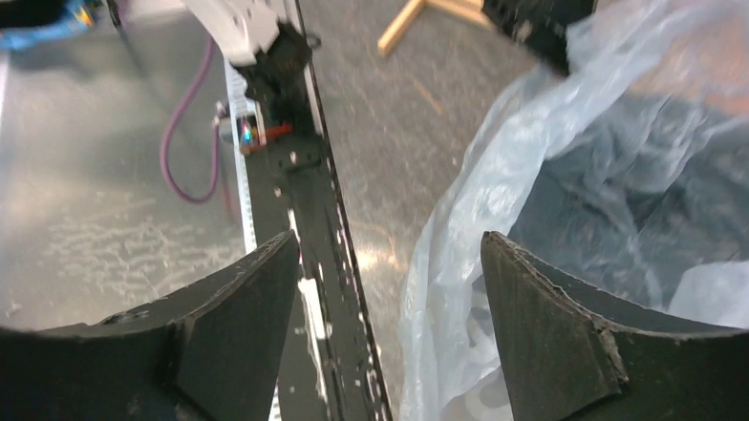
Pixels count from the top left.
the trash bag at (630, 168) horizontal offset from tool tip (centimetres; positive means left) = -18
the trash bag at (630, 168) distance along gripper axis (centimetres) = 13
